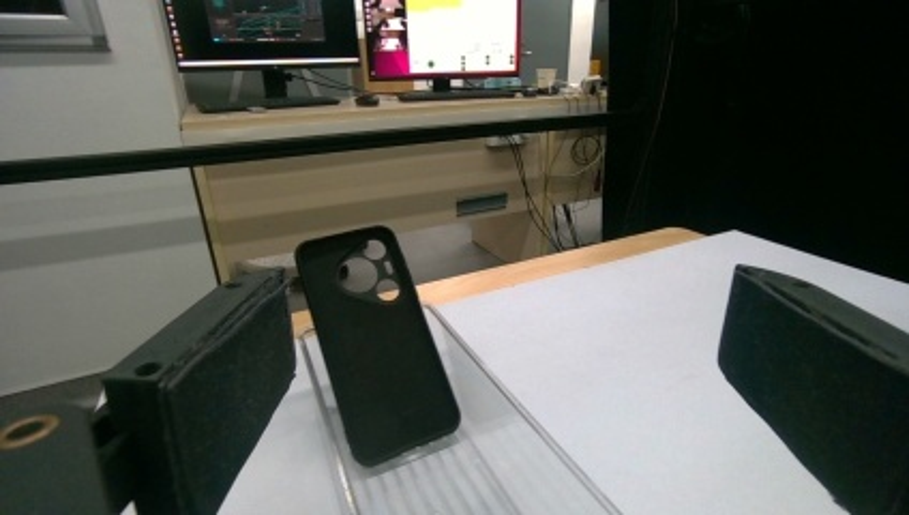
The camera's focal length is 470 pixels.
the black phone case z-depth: 32.1 cm
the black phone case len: 16.4 cm
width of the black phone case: 7.6 cm
